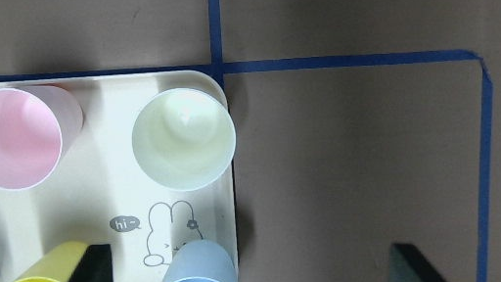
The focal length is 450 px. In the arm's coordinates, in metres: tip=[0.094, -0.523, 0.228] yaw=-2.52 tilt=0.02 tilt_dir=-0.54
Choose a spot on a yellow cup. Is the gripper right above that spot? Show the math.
Yellow cup: pixel (57, 266)
Going straight down, the gripper lands at: (238, 127)
Offset right in the picture ≈ -0.151 m
Offset up in the picture ≈ -0.102 m
Picture right, in the arm's axes = (cos(yaw), sin(yaw)) = (cos(-2.52), sin(-2.52)) = (-0.813, -0.582)
Picture up, in the arm's axes = (-sin(yaw), cos(yaw)) = (0.582, -0.813)
Move = offset right · picture right + offset up · picture up = -0.151 · (-0.813, -0.582) + (-0.102) · (0.582, -0.813) = (0.063, 0.171) m
Target = tip + move = (0.094, -0.523) + (0.063, 0.171) = (0.157, -0.352) m
Distance to move = √(0.063² + 0.171²) = 0.182 m
Lined up (within 0.02 m)? 0.182 ≥ 0.02, so no
